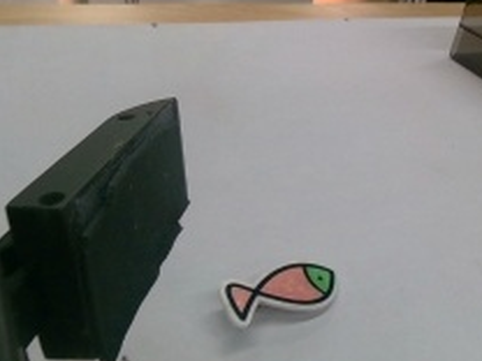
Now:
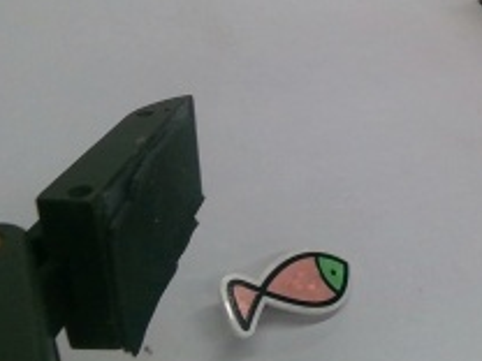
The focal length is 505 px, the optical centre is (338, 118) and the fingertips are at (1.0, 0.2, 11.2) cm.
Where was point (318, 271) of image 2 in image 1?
[306, 278]
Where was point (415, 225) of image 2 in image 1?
[396, 239]
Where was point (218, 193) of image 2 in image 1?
[218, 227]
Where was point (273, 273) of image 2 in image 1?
[266, 279]
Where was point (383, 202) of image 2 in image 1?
[365, 222]
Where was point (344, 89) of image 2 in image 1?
[327, 139]
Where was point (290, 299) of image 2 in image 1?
[282, 298]
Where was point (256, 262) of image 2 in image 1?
[251, 274]
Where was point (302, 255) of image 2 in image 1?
[291, 265]
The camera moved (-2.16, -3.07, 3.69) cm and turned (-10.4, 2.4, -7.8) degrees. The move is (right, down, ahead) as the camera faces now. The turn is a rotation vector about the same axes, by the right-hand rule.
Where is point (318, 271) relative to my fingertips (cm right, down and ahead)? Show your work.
Same point in image 1: (306, 278)
Lens distortion: small
Corrected for the turn = (306, 278) rotated by (10.4, -2.4, 7.8) degrees = (272, 175)
Parallax in y = 175 − 271 = -96 px
Pixels from centre = 175 − 118 = 57 px
Depth = (focal length × move down − pixels from centre × move ahead) / parallax = (505 × (-3.07) − 57 × 3.69) / (-96) = (-1550.35 − 210.33) / (-96) = -1760.68 / (-96) = 18.3 cm
Right of the camera = (x − centre x) × depth / focal length = (318 − 338) × 18.3 / 505 = -0.7 cm
Down from the camera = (y − centre y) × depth / focal length = (271 − 118) × 18.3 / 505 = 5.5 cm
From the fingertips = (right, down, depth) − fingertips = (-0.7, 5.5, 18.3) − (1.0, 0.2, 11.2) = (-1.7, 5.3, 7.1) cm
Between the fingers? no
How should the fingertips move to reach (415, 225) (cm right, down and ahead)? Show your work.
Same point in image 1: (396, 239)
Lens distortion: small
Corrected for the turn = (396, 239) rotated by (10.4, -2.4, 7.8) degrees = (363, 150)
Parallax in y = 150 − 225 = -75 px
Pixels from centre = 150 − 118 = 32 px
Depth = (focal length × move down − pixels from centre × move ahead) / parallax = (505 × (-3.07) − 32 × 3.69) / (-75) = (-1550.35 − 118.08) / (-75) = -1668.43 / (-75) = 22.2 cm
Right of the camera = (x − centre x) × depth / focal length = (415 − 338) × 22.2 / 505 = 3.4 cm
Down from the camera = (y − centre y) × depth / focal length = (225 − 118) × 22.2 / 505 = 4.7 cm
From the fingertips = (right, down, depth) − fingertips = (3.4, 4.7, 22.2) − (1.0, 0.2, 11.2) = (2.4, 4.5, 11.0) cm
Between the fingers? no
